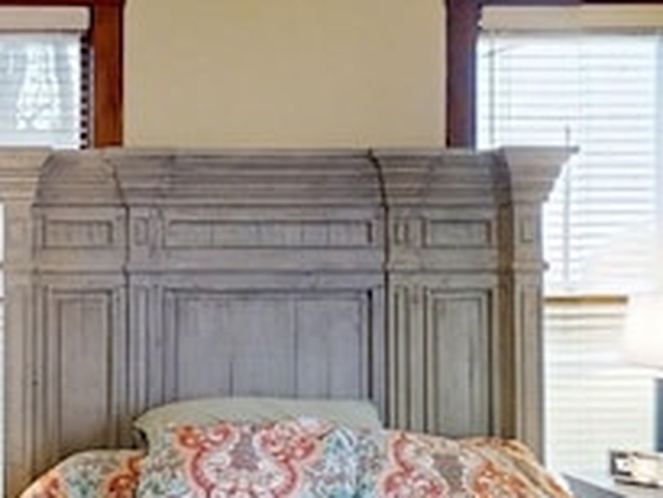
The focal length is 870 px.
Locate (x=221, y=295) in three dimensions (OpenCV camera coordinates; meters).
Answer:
(-0.38, 0.16, 2.95)

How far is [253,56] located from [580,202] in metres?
1.27

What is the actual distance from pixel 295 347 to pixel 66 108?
3.84 ft

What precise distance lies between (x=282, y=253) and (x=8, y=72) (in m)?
1.17

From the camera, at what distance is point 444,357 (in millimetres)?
3082

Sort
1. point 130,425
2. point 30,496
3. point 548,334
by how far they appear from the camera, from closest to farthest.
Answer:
point 30,496
point 130,425
point 548,334

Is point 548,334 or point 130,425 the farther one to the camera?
point 548,334

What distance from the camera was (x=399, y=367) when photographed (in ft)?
9.97

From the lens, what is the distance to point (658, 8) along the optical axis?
3.58 metres

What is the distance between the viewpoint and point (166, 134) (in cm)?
310

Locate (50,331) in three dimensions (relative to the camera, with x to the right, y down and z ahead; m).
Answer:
(-0.93, 0.27, 2.77)

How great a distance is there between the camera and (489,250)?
3.17 m

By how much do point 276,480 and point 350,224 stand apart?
1.06 m

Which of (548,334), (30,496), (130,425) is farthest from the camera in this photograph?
(548,334)

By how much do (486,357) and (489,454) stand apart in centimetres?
53

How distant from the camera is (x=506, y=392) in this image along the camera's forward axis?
309 cm

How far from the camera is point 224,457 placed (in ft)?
7.59

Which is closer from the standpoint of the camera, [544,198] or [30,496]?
[30,496]

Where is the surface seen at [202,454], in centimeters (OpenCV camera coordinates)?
(-35, 56, 232)

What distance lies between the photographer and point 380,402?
9.90 ft

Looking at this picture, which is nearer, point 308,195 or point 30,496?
point 30,496

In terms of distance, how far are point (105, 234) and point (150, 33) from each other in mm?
756

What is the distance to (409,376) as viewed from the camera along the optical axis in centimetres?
304
